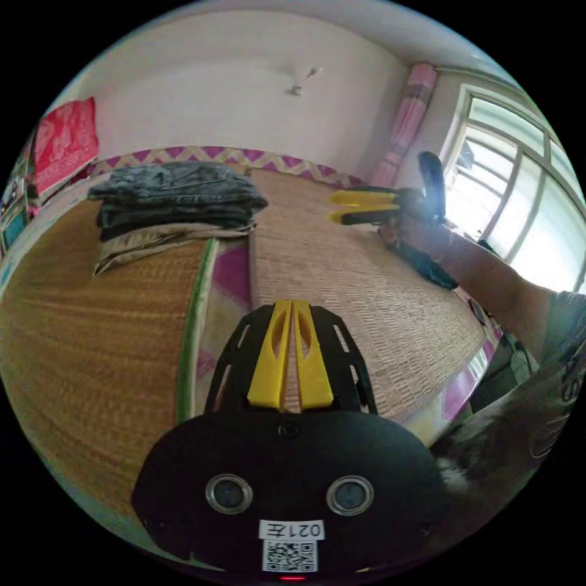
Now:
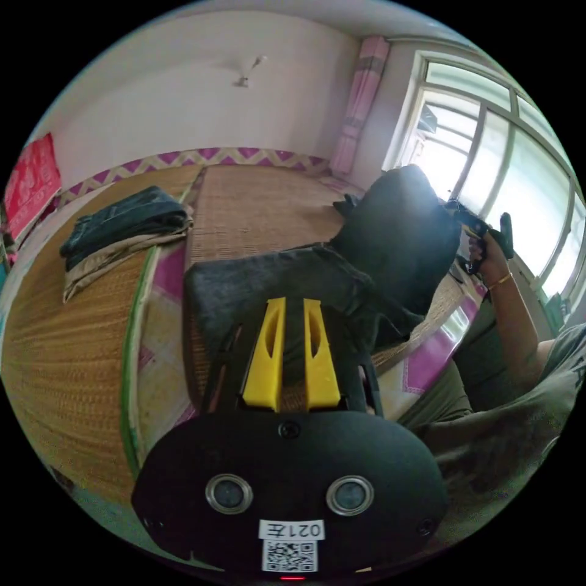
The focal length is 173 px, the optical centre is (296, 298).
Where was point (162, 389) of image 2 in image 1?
hidden
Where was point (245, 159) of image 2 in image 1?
[287, 168]
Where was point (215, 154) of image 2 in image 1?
[259, 157]
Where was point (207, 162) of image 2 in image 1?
[250, 164]
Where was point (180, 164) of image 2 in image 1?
[223, 161]
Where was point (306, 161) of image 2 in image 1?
[345, 180]
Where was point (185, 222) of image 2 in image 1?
[251, 220]
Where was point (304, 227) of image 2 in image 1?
[357, 250]
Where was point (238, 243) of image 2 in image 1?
[303, 255]
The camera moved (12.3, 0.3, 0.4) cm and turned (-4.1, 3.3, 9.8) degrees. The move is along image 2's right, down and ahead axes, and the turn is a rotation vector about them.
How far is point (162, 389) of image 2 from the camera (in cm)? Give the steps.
Same point in image 1: hidden, so can't triangulate
Estimated depth ~ 18.7 cm
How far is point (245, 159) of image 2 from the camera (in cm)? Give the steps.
Same point in image 1: (287, 168)
Lens distortion: too large to triangulate
Estimated depth ~ 150.5 cm
